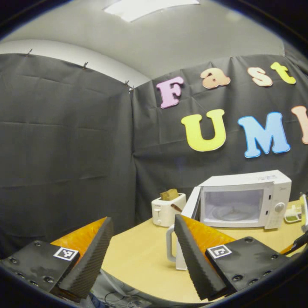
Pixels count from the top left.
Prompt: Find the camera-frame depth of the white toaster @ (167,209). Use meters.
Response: about 0.671 m

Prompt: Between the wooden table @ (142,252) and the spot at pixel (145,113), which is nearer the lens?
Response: the wooden table @ (142,252)

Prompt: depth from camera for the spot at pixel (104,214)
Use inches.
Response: about 35.4 in

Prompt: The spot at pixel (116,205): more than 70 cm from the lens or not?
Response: yes

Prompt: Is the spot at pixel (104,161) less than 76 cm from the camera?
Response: no

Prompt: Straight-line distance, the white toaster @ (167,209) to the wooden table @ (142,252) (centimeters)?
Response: about 29.5 cm

